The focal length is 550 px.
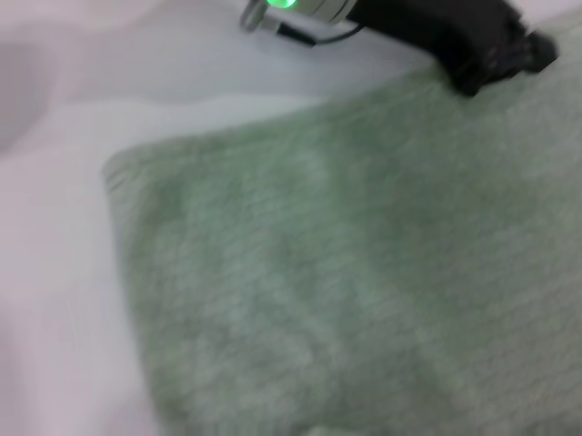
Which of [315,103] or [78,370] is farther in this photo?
[315,103]

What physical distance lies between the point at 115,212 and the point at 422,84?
0.657ft

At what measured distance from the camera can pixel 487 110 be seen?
0.335 meters

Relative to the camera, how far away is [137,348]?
28.1 centimetres

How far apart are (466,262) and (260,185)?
0.122 meters

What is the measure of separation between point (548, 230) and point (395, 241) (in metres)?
0.084

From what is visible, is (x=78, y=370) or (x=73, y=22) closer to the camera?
(x=78, y=370)

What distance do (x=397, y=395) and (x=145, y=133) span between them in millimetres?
208

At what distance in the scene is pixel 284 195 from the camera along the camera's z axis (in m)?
0.315

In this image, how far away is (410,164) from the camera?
0.322 metres

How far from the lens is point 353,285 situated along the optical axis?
11.49 inches

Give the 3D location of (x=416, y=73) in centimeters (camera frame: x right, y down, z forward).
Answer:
(7.5, -9.2, 34.8)

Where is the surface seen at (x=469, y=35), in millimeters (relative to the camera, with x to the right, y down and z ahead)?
(93, -99, 299)

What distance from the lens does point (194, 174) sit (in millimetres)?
321

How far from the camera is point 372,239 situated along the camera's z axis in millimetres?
303

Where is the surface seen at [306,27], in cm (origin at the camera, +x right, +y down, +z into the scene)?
(0.6, -12.1, 35.0)

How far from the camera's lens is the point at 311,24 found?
0.352 m

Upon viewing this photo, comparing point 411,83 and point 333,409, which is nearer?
point 333,409

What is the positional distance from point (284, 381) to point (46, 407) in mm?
116

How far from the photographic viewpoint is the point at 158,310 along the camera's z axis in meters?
0.288

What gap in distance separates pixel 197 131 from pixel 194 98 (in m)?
0.024
